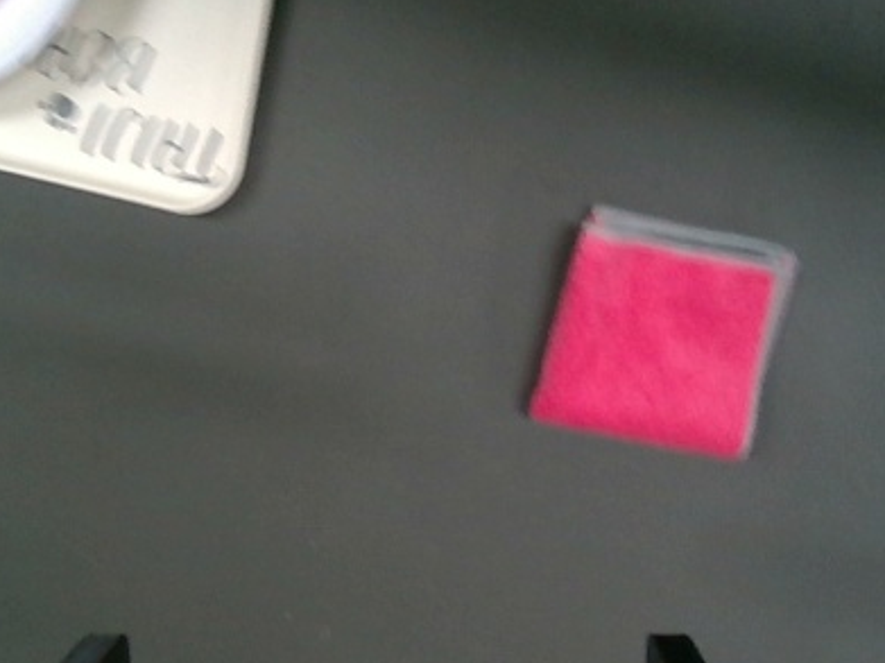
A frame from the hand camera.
Measured across, the folded pink cloth at x=662, y=338 comes to 4.7 inches.
